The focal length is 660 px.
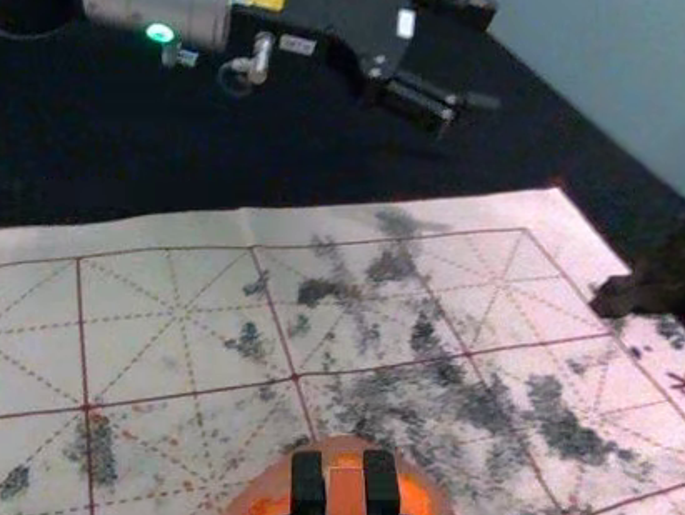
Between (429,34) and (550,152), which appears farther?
(429,34)

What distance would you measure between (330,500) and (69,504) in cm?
15.8

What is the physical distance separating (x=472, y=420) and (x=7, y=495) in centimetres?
21.0

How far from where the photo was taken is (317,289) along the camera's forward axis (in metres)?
0.38

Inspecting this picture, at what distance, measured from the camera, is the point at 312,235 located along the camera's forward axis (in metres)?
0.41

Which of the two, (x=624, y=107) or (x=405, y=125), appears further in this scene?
(x=624, y=107)

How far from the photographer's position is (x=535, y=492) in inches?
11.82

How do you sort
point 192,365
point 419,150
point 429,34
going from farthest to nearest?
1. point 429,34
2. point 419,150
3. point 192,365

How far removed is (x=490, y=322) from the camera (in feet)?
1.25

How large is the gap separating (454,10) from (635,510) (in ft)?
0.92

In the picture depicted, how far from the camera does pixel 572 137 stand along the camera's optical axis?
579 mm

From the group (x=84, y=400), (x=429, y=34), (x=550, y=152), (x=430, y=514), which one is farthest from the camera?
(x=429, y=34)

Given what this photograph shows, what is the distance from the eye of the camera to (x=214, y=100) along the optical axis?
51.9 centimetres

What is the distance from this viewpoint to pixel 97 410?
0.29 meters

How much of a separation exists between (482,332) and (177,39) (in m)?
0.23

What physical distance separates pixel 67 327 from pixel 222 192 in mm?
146

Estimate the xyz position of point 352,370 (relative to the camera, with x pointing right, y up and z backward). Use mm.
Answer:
(5, -58, -335)

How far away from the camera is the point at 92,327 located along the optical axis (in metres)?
0.33

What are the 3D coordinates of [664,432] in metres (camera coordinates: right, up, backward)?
(0.163, -0.089, -0.340)

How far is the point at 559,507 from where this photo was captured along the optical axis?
295mm

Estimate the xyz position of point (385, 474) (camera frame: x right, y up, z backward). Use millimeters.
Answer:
(10, -49, -150)

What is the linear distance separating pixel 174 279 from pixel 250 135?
16.7cm

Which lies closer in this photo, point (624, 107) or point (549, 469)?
point (549, 469)
